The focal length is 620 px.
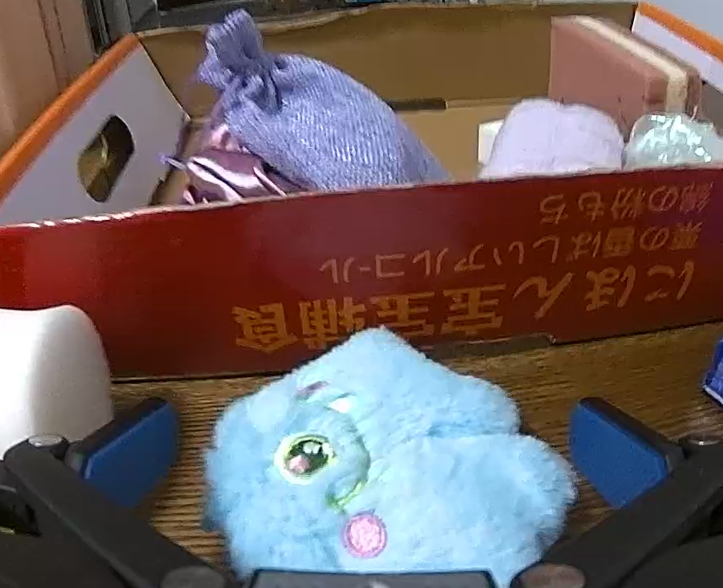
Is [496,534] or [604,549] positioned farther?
[496,534]

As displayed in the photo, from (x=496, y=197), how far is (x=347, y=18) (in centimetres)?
23.1

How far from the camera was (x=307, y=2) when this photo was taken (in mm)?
3732

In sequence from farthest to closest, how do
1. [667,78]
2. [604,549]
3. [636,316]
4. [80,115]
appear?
[80,115] > [667,78] > [636,316] > [604,549]

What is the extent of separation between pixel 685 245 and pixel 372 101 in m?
0.128

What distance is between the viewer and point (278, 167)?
0.706 feet

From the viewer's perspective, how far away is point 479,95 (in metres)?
0.379

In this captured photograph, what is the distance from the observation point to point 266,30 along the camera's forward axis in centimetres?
34.5

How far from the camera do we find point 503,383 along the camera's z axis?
7.78 inches

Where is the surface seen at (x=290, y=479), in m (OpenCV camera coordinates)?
(-0.016, 0.041, 0.132)

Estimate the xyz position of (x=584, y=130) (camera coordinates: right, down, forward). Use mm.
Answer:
(86, -63, 222)

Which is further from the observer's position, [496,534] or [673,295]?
[673,295]

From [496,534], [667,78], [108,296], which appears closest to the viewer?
[496,534]

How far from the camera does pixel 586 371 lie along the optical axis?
198 millimetres

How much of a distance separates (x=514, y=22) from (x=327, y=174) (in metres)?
0.218

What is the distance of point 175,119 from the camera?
1.177 ft

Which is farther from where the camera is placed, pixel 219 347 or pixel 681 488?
pixel 219 347

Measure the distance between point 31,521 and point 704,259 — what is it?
203 mm

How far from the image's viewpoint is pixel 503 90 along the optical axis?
0.376m

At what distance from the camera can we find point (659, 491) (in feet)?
0.258

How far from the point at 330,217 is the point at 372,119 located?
0.243 feet

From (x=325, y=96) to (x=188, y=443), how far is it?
0.138 meters

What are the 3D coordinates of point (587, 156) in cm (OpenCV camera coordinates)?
(8.3, -5.0, 21.2)
